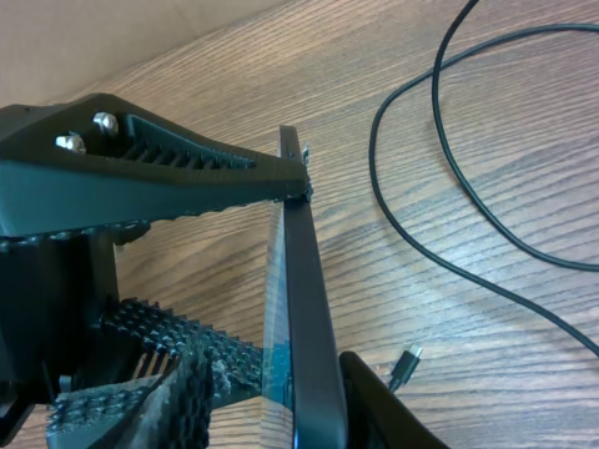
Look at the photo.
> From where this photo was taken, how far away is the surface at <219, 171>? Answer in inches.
approx. 4.2 inches
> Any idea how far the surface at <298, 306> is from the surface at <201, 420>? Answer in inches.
approx. 1.2 inches
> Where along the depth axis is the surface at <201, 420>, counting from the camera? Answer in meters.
approx. 0.079 meters
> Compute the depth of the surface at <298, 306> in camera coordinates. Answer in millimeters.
approx. 75 millimeters
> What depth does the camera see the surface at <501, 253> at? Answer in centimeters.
approx. 29.7 centimeters
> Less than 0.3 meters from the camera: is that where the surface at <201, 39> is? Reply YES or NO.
NO
